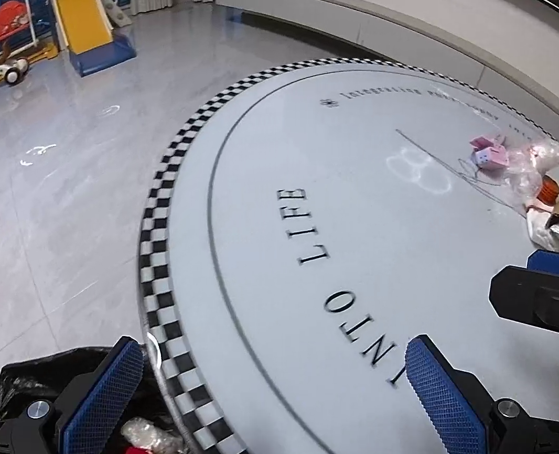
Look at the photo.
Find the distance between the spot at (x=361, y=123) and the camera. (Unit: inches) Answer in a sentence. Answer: The camera is separated from the spot at (x=361, y=123) by 15 inches.
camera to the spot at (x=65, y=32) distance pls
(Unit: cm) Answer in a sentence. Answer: From the viewpoint of this photo, the spot at (x=65, y=32) is 158 centimeters away.
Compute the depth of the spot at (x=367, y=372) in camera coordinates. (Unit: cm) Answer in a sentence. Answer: The spot at (x=367, y=372) is at a depth of 19 centimeters.
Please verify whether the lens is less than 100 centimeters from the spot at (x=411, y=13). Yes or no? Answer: no
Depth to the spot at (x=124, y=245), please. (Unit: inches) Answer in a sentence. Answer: The spot at (x=124, y=245) lies at roughly 29 inches from the camera.
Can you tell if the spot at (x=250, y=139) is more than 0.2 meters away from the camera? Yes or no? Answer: yes
